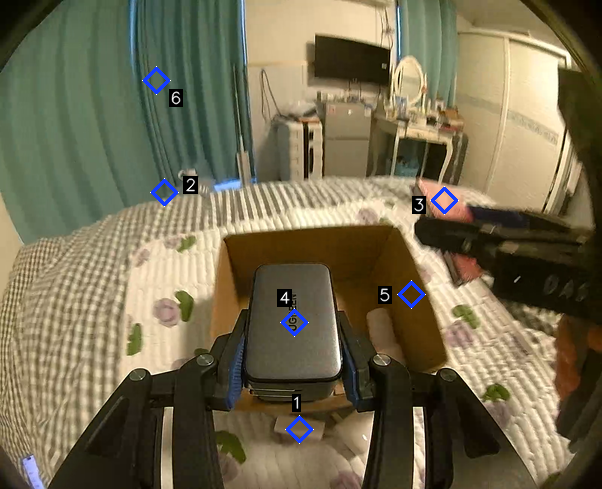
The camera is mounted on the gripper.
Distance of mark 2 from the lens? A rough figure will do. Approx. 193 cm.
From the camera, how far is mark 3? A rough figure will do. Approx. 13 cm.
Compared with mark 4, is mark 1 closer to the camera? No.
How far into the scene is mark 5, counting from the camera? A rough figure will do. Approx. 25 cm.
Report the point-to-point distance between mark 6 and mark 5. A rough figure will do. Approx. 227 cm.
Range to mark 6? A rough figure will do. Approx. 128 cm.
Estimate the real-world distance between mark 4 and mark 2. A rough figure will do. Approx. 230 cm.
